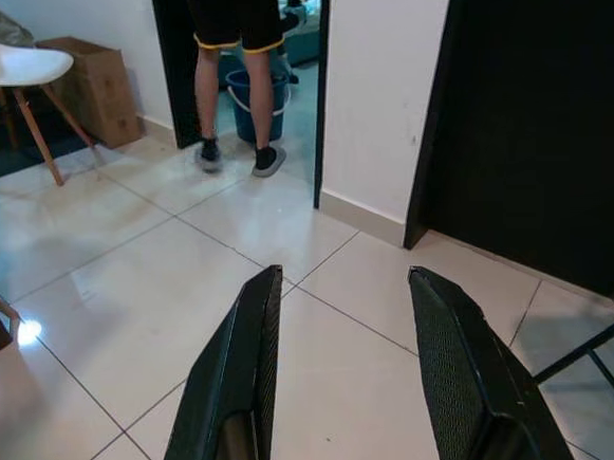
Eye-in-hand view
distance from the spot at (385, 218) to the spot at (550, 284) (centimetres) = 45.1
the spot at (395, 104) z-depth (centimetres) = 103.2
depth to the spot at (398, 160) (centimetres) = 109.9
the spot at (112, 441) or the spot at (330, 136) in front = spot at (112, 441)
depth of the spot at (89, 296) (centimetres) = 108.7
